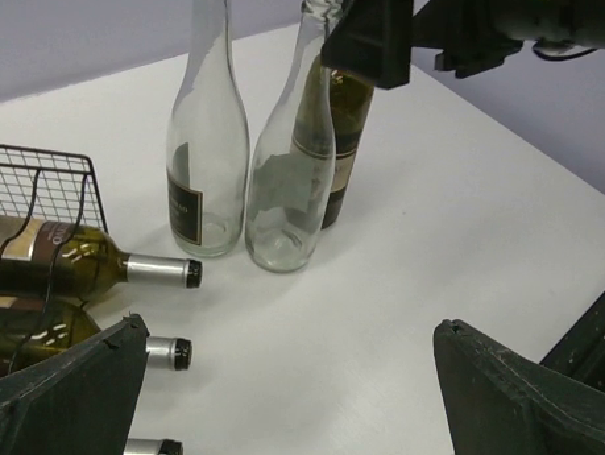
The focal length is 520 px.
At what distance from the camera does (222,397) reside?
48.1cm

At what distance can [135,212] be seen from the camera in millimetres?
621

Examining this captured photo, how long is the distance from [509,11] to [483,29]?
21mm

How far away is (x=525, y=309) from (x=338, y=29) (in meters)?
0.433

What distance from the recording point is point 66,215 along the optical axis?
604 mm

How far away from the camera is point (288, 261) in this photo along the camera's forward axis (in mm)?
577

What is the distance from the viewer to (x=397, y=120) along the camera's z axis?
2.742 feet

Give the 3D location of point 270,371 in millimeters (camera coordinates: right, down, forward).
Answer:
(-32, 143, 507)

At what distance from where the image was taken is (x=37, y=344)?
41.4 centimetres

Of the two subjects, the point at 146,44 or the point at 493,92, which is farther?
the point at 493,92

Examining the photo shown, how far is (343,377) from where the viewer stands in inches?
20.22

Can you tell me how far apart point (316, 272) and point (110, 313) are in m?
0.229

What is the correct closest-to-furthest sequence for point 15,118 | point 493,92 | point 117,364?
point 117,364 → point 15,118 → point 493,92

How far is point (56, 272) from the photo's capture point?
468 millimetres

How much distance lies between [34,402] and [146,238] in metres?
0.524

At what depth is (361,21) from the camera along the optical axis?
0.316 m

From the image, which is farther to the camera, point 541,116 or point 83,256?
point 541,116

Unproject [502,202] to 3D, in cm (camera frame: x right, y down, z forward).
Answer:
(28.8, -3.6, 73.9)

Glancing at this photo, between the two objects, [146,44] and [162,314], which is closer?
[162,314]

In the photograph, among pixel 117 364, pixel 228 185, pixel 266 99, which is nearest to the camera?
pixel 117 364

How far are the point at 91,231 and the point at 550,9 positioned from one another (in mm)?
420

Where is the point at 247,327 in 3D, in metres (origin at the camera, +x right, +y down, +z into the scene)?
(-0.058, 0.105, 0.536)

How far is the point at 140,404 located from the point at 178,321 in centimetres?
9.5
